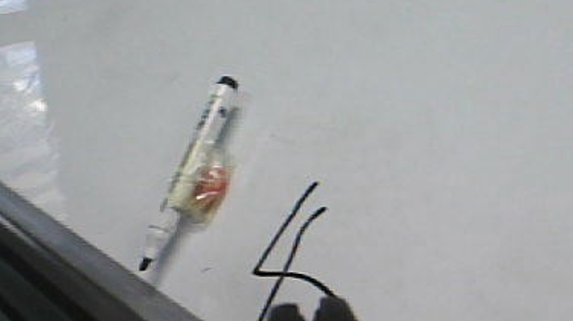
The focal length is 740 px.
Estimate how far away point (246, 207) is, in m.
0.442
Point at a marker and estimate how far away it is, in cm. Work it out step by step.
Pixel: (215, 116)
Edge pixels: (144, 269), (232, 79)
Size in the image = sqrt((232 - 144)**2 + (269 - 79)**2) = 209 px
Physical size ~ 13.1 cm
Distance = focal length * physical size / size in the image = 740 * 13.1 / 209 = 46.4 cm
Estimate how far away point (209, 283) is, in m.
0.427
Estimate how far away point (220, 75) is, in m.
0.516
